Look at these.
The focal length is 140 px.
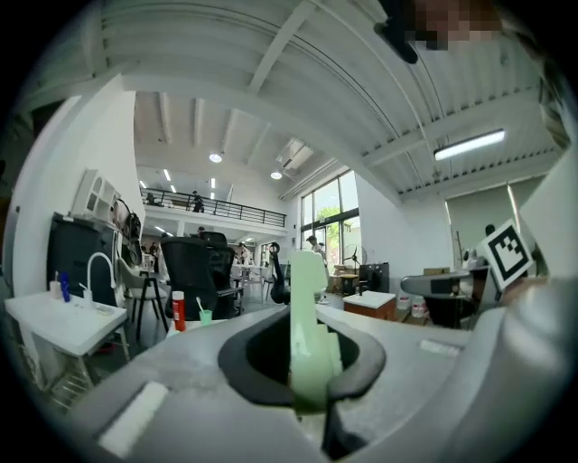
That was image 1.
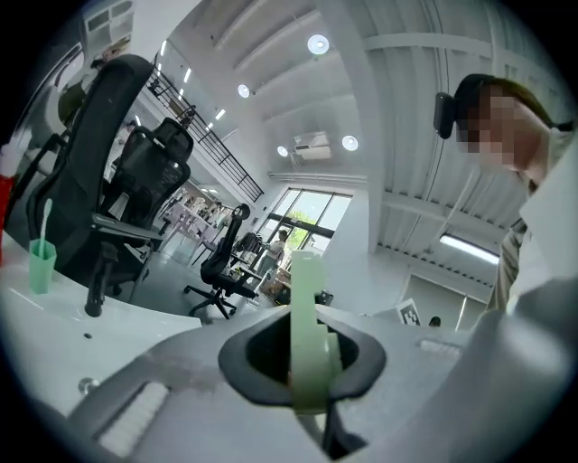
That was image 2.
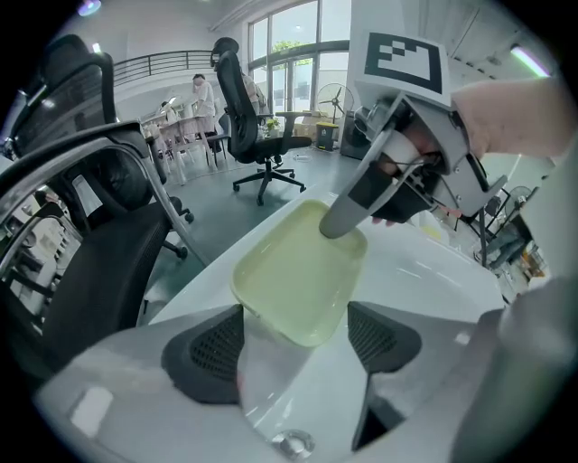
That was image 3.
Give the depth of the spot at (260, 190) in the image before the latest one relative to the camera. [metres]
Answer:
It's 6.68 meters away.
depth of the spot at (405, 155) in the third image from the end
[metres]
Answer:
It's 1.67 meters away.
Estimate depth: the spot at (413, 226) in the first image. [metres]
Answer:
I'd estimate 2.63 meters.
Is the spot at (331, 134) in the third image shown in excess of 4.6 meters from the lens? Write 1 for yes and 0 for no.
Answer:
0
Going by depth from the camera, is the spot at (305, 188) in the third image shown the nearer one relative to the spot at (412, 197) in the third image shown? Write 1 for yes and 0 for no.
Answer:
0
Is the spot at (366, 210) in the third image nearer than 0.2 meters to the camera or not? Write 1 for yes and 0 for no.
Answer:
1
